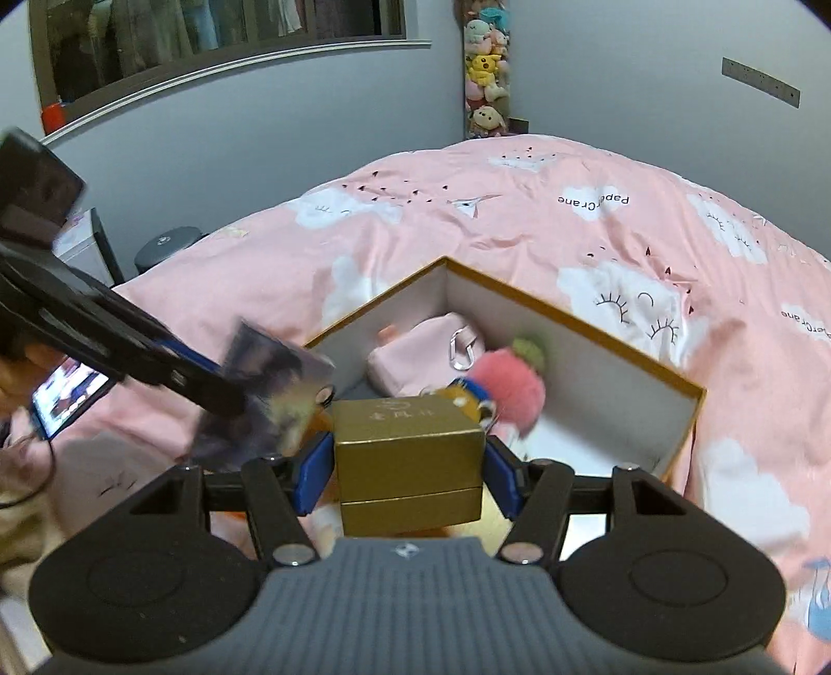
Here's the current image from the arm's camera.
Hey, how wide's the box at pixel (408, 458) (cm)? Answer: 5.1cm
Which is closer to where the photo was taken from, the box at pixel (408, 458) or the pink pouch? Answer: the box
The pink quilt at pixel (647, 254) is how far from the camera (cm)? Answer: 57.0cm
